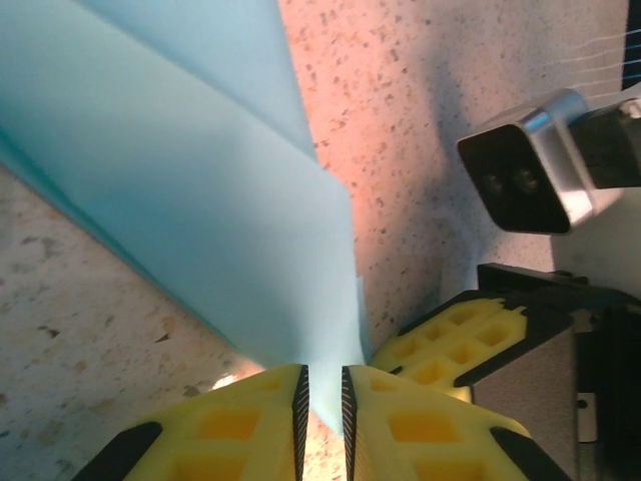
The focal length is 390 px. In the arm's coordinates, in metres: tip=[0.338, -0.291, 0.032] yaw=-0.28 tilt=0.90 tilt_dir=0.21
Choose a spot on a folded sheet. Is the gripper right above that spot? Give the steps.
Folded sheet: pixel (200, 180)
Spot straight below the gripper: (277, 363)
Offset right in the picture ≈ -0.022 m
Offset up in the picture ≈ 0.047 m
Picture right, in the arm's axes = (cos(yaw), sin(yaw)) = (cos(-0.28), sin(-0.28)) = (0.961, -0.276)
Picture up, in the arm's axes = (-sin(yaw), cos(yaw)) = (0.276, 0.961)
Move = offset right × picture right + offset up × picture up = -0.022 × (0.961, -0.276) + 0.047 × (0.276, 0.961) = (-0.008, 0.051) m
New position = tip + move = (0.338, -0.291) + (-0.008, 0.051) = (0.330, -0.240) m
Distance to move = √((-0.008)² + 0.051²) = 0.052 m
Lined up (within 0.02 m)? 0.052 ≥ 0.02, so no
